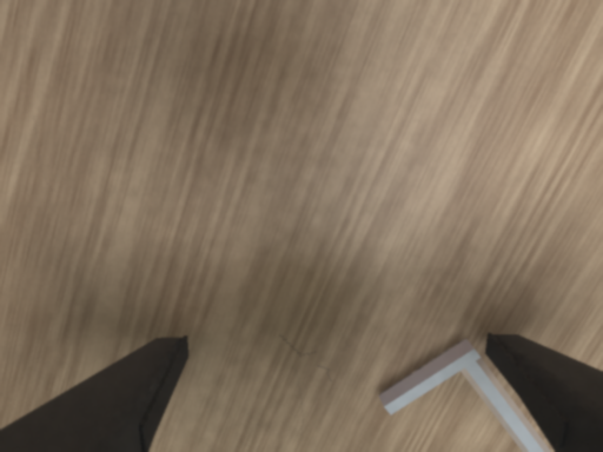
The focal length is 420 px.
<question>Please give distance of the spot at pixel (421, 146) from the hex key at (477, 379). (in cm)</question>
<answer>5.8 cm</answer>
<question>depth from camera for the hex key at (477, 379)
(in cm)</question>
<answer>10.2 cm</answer>
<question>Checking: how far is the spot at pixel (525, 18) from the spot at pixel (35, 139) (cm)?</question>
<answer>10.5 cm</answer>
